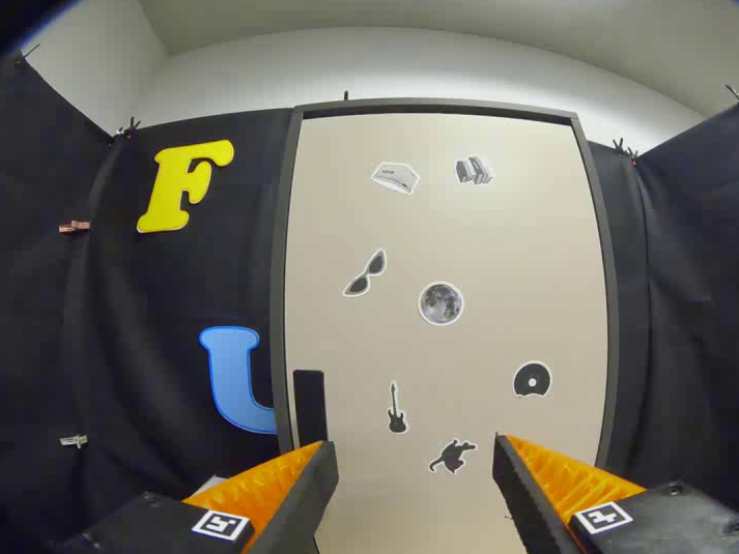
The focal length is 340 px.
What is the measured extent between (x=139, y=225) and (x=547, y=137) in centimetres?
103.2

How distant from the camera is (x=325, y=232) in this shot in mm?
362

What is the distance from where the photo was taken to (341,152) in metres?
0.384

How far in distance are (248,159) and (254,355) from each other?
2.076ft

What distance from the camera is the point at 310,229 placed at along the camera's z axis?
36.4cm

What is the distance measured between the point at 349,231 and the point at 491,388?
0.786ft

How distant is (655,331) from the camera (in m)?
0.826

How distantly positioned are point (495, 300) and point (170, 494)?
101.7 centimetres

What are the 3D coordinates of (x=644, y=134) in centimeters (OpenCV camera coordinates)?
(121.1, -79.4, 103.6)

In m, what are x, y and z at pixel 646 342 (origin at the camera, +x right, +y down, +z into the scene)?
(0.912, 0.237, 0.834)

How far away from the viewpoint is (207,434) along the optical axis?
701mm

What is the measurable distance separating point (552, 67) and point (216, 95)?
147.3cm

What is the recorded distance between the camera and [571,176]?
1.168 ft

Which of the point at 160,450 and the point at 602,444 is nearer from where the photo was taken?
the point at 602,444

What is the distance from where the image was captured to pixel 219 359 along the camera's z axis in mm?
750

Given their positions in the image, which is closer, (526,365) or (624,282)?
(526,365)

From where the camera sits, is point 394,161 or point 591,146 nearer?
point 394,161

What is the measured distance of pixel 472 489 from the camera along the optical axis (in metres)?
0.286

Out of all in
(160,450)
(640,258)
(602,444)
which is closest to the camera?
(602,444)

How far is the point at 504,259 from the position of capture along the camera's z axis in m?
0.339

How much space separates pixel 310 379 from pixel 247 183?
0.761 metres

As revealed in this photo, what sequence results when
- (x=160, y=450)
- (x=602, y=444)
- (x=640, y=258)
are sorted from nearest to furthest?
(x=602, y=444)
(x=160, y=450)
(x=640, y=258)

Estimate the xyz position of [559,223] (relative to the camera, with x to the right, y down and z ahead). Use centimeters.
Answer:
(21.6, -7.5, 34.4)
